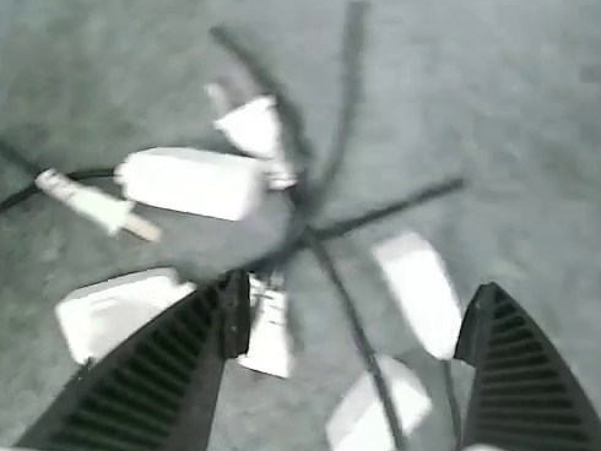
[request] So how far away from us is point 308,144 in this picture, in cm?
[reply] Roughly 24 cm from the viewpoint.
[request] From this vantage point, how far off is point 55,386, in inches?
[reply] Estimated at 11 in.
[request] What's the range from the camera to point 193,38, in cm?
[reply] Roughly 23 cm.
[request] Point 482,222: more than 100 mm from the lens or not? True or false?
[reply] true
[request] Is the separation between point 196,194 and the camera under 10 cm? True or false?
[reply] false
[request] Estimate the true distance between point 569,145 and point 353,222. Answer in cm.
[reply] I'd say 10 cm.
